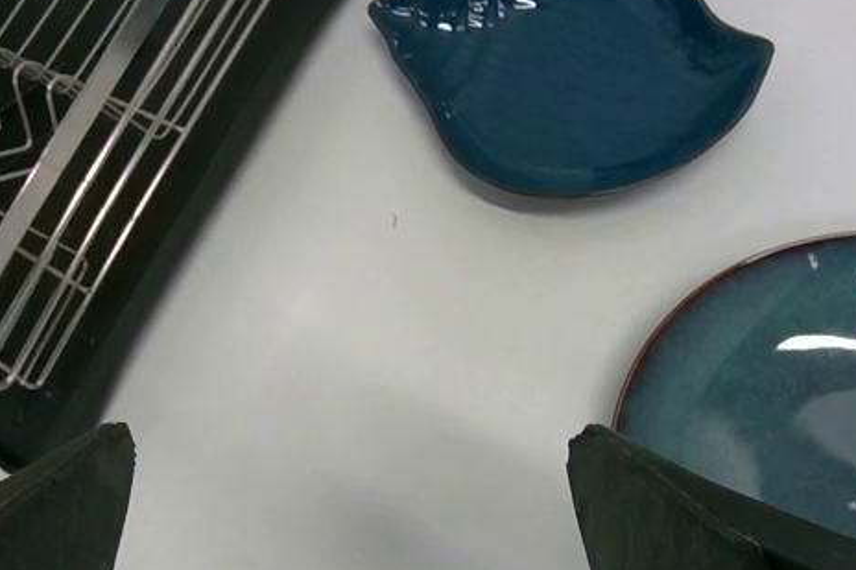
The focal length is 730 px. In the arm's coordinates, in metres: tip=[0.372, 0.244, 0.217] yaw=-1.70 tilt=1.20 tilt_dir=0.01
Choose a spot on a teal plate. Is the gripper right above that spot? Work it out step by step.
Teal plate: pixel (812, 382)
Going straight down, the gripper lands at: (515, 518)
Gap right in the image ~ 0.135 m
Gap up in the image ~ 0.053 m
Image right, in the arm's axes = (cos(yaw), sin(yaw)) = (cos(-1.70), sin(-1.70)) = (-0.129, -0.992)
Image up, in the arm's axes = (-sin(yaw), cos(yaw)) = (0.992, -0.129)
Move = gap right * image right + gap up * image up = 0.135 * (-0.129, -0.992) + 0.053 * (0.992, -0.129) = (0.035, -0.141) m
Goal = tip + move = (0.372, 0.244) + (0.035, -0.141) = (0.407, 0.103) m
Length of the move = sqrt(0.035**2 + (-0.141)**2) = 0.145 m
Lined up (within 0.02 m)? 0.145 >= 0.02, so no
